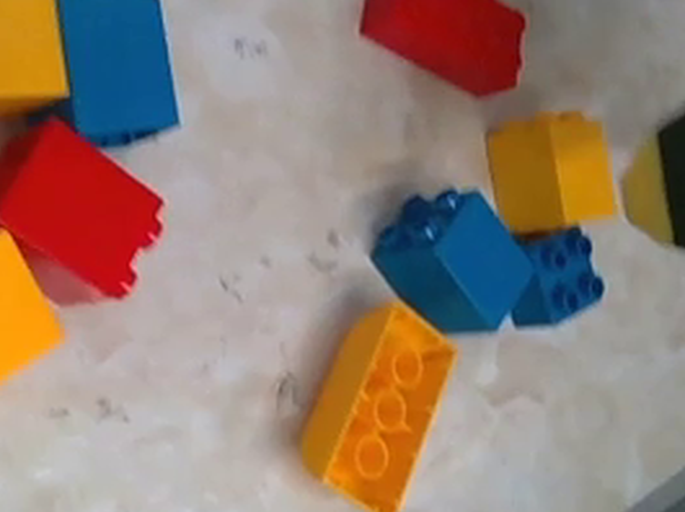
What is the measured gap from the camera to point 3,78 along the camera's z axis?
0.802 feet

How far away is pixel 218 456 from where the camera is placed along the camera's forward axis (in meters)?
0.310

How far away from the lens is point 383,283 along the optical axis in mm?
360

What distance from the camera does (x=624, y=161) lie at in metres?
0.460

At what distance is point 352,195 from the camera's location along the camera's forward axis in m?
0.356

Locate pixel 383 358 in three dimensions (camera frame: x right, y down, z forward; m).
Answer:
(0.013, 0.032, 0.333)

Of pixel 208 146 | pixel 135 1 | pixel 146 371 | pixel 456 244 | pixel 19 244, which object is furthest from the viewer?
pixel 456 244

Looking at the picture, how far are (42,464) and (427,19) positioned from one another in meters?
0.199

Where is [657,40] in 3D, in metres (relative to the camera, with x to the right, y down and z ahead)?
(0.147, -0.102, 0.488)

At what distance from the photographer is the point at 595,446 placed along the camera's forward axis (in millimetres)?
424

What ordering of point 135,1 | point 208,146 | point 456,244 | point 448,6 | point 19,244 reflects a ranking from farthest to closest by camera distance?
1. point 448,6
2. point 456,244
3. point 208,146
4. point 135,1
5. point 19,244

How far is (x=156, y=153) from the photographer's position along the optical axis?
30.7cm

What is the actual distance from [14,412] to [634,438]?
0.891 ft

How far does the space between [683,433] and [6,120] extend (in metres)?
0.327

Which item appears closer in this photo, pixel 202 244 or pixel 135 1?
pixel 135 1

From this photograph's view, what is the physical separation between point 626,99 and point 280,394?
0.231 m

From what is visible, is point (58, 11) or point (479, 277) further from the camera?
point (479, 277)

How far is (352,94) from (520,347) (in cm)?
12.0

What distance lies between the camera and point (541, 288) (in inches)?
15.14

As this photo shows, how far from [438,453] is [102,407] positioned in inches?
5.22

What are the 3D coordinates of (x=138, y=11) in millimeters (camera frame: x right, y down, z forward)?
(-56, -67, 271)

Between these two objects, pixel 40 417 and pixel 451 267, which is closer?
pixel 40 417

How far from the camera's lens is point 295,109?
0.344 meters
